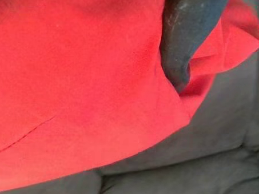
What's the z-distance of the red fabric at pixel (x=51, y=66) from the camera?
5.8 cm
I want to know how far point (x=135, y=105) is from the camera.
7.0 cm
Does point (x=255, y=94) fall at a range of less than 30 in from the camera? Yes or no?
Yes
